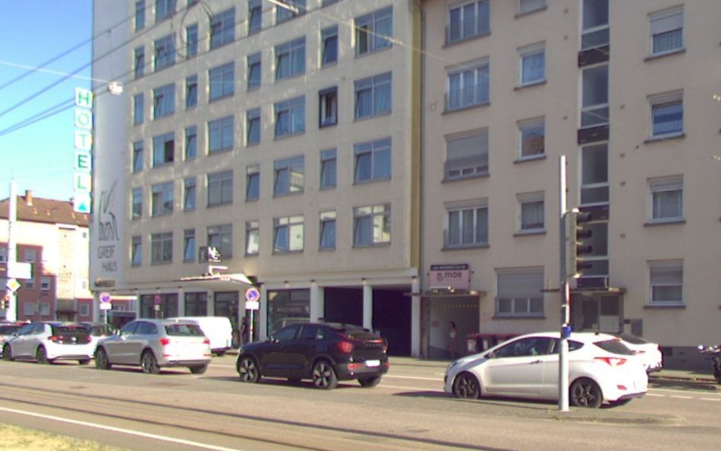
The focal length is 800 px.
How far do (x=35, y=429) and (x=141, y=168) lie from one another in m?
39.5

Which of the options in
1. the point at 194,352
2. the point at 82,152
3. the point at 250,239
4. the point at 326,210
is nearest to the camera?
the point at 194,352

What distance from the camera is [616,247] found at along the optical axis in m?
27.5

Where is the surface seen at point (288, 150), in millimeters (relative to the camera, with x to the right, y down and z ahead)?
(-3465, -3491, 39920)

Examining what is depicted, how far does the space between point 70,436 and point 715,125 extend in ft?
71.8

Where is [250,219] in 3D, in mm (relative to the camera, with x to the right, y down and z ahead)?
(-5570, -247, 41640)

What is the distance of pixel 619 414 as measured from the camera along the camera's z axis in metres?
14.9

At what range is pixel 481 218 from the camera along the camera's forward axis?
3241 cm

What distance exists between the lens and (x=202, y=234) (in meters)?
44.6

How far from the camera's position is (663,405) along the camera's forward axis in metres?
16.9

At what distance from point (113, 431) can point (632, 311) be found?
20001 millimetres

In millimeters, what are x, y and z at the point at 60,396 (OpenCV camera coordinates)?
(-6416, 3584, 17433)

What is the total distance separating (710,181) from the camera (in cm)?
2532

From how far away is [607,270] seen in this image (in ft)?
91.2

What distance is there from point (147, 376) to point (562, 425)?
48.1 feet

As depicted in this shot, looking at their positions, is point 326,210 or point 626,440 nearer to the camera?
point 626,440

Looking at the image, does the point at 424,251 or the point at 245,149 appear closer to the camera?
the point at 424,251

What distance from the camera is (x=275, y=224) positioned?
4037 cm

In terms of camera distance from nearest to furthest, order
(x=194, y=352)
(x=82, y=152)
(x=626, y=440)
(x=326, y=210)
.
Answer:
(x=626, y=440) → (x=194, y=352) → (x=326, y=210) → (x=82, y=152)

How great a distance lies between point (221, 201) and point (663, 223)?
24594 mm

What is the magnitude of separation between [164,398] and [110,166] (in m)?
39.0

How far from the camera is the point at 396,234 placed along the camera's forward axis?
112 feet

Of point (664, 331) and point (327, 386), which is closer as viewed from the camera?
point (327, 386)
